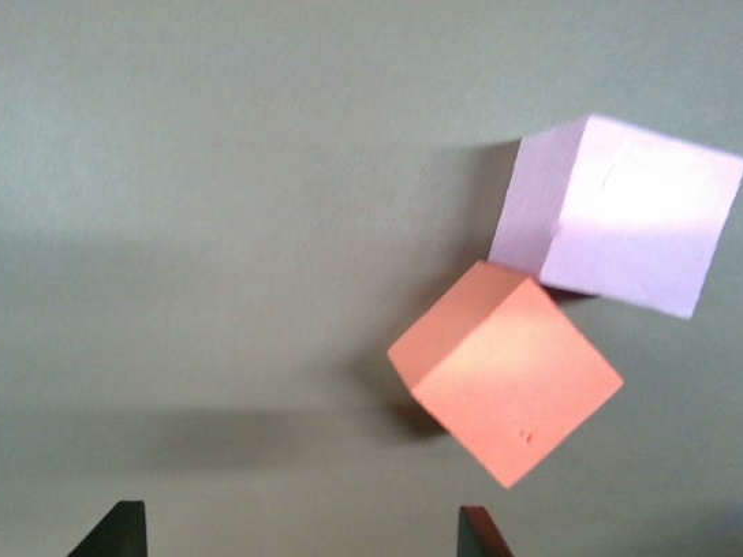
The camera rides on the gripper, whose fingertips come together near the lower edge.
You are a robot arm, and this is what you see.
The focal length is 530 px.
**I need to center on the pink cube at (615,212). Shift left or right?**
right

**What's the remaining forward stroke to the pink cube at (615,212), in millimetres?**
about 34 mm

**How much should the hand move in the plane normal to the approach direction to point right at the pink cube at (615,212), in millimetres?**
right by 110 mm and up by 103 mm

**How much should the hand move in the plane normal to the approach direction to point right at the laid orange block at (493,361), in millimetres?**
right by 69 mm and up by 49 mm

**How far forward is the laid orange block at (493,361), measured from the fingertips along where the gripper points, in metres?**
about 0.038 m

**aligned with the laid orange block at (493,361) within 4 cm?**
no

